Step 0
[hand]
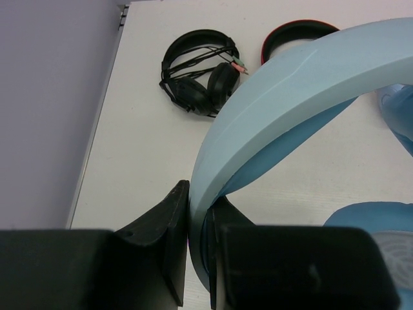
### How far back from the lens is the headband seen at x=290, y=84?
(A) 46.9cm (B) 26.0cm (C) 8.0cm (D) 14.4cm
C

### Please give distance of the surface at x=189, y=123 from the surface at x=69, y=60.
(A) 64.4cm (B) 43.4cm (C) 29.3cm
C

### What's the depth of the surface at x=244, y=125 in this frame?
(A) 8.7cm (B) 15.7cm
A

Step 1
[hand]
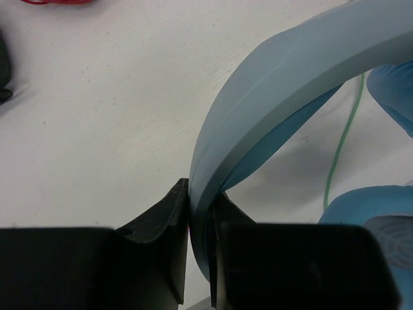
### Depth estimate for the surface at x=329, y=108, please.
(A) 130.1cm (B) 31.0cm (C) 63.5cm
B

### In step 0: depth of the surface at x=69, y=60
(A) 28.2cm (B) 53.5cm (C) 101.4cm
B

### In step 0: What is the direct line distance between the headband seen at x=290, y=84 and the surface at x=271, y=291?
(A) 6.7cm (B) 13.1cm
A

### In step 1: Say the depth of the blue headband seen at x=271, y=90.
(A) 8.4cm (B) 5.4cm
A

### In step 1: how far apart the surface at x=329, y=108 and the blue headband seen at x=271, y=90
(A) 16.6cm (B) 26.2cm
B

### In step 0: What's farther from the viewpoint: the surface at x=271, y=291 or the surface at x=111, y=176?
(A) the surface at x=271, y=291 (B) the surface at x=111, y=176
B

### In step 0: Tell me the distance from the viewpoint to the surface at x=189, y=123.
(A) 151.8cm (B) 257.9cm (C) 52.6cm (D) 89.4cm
C

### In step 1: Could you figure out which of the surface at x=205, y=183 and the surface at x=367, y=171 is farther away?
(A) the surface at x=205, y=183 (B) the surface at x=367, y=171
B

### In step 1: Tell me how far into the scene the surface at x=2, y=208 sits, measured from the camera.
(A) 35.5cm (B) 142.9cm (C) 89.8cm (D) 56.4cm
A

